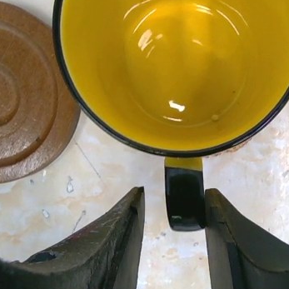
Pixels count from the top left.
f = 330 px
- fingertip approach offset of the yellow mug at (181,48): 8 cm
